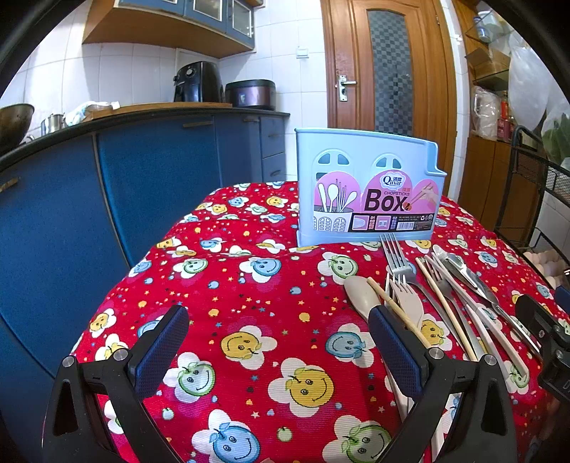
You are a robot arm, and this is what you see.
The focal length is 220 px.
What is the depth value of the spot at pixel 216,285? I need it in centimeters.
Approx. 19 cm.

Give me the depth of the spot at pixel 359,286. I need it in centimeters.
Approx. 18 cm.

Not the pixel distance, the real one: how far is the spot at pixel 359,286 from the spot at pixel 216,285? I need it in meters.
Approx. 0.13 m.

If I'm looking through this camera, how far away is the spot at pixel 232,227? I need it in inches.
Approx. 12 in.

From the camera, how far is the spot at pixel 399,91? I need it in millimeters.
Approx. 959 mm.

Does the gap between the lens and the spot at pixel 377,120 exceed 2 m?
Nope.

